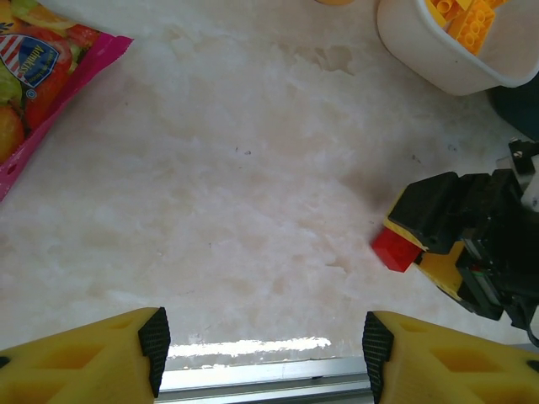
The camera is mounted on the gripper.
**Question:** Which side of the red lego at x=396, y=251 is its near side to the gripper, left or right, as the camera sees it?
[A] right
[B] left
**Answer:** [B] left

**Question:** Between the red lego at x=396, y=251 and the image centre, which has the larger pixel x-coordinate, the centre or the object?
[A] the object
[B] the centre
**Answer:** [A] the object

